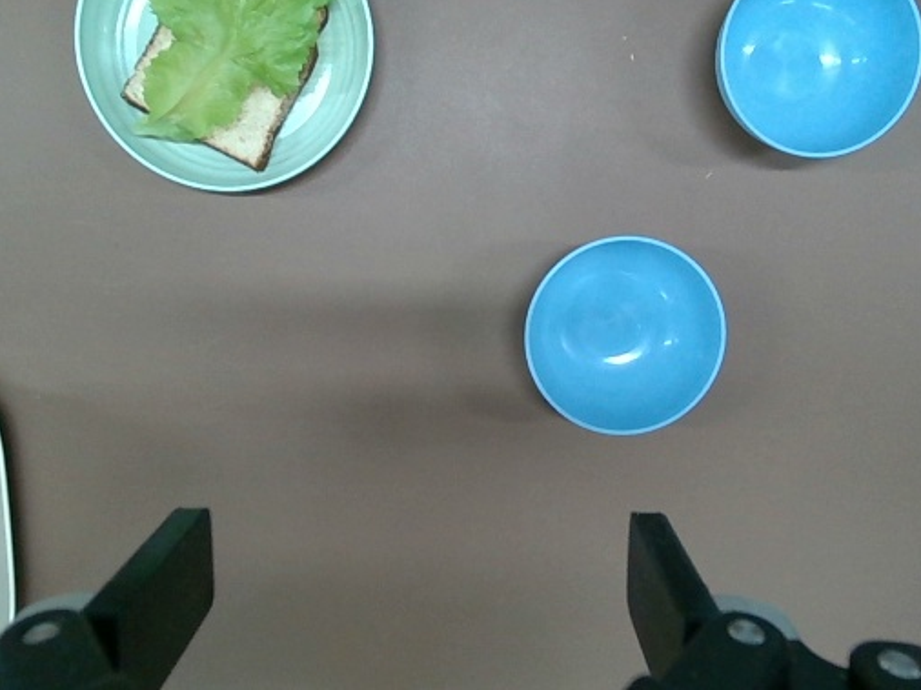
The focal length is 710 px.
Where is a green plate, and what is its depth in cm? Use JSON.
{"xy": [111, 17], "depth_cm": 48.1}
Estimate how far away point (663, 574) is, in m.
0.122
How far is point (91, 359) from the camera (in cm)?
51.8
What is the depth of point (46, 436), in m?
0.523
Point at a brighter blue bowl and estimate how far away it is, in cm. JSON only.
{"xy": [819, 44], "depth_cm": 48.8}
